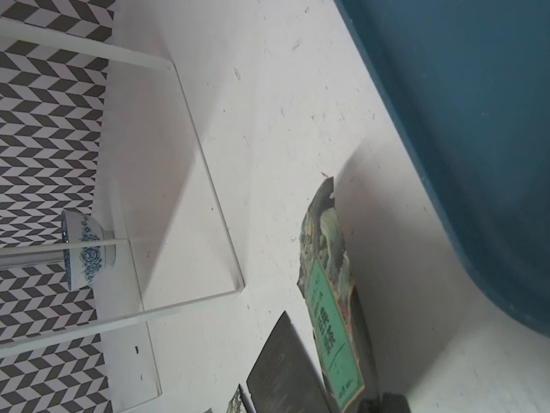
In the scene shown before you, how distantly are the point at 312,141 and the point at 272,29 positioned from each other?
2.62 inches

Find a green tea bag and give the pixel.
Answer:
[329,319]

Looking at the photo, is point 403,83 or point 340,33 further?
point 340,33

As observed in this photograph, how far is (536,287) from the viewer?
0.076 m

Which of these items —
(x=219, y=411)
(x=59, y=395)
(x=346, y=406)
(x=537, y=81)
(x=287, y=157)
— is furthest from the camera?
(x=59, y=395)

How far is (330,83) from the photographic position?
5.80 inches

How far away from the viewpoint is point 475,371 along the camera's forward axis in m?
0.096

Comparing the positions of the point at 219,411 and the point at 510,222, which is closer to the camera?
the point at 510,222

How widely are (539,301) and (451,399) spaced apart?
50 mm

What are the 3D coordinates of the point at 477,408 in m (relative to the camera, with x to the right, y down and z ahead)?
(0.065, 0.061, 0.096)

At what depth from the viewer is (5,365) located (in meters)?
0.782

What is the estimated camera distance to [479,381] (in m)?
0.095

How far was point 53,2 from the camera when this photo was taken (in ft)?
1.644

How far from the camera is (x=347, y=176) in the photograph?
0.141 metres

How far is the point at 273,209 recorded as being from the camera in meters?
0.195

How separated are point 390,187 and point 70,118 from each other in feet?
2.130

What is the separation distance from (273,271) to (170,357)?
23.0 centimetres

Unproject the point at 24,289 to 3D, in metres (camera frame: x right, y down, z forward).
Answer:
(-0.503, 0.165, 0.853)
